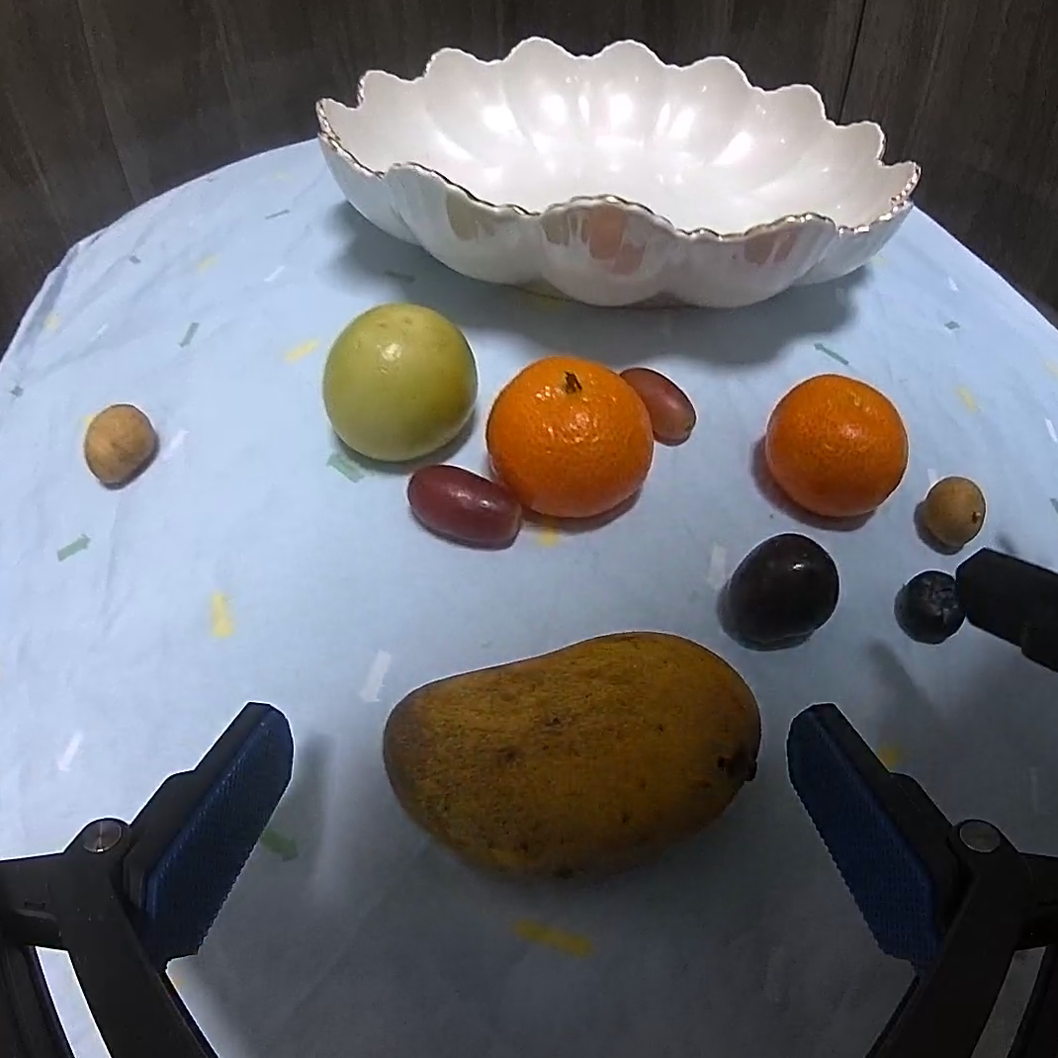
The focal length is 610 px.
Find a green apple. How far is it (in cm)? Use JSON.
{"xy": [400, 370], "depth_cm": 15.9}
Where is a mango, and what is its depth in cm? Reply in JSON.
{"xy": [593, 753], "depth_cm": 10.3}
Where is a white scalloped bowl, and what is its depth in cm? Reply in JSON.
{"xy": [609, 178], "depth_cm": 29.6}
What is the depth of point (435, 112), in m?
0.285
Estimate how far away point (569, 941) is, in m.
0.108
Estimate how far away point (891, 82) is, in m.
0.325
